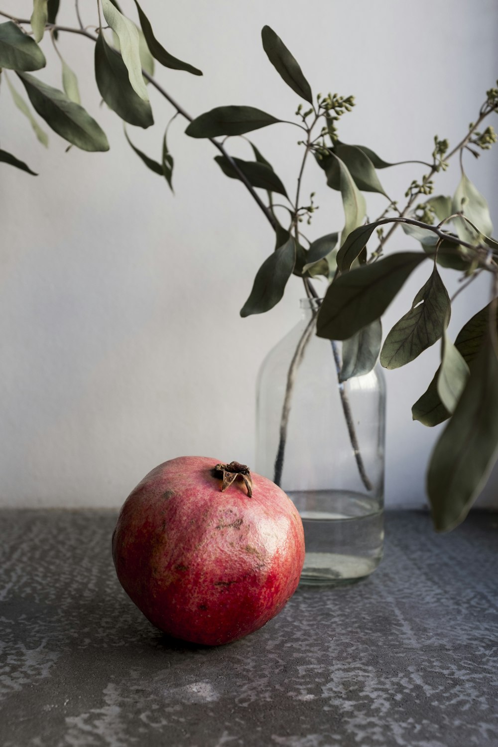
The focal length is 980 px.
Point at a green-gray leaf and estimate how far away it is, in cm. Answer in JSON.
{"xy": [363, 294], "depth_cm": 43.4}
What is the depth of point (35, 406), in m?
0.76
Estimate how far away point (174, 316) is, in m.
0.77
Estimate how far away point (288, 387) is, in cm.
62.3
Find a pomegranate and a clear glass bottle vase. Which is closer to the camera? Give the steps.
Pomegranate: pixel (208, 549), depth ≈ 48.6 cm
Clear glass bottle vase: pixel (324, 451), depth ≈ 61.9 cm
Depths: 48.6 < 61.9
Answer: pomegranate
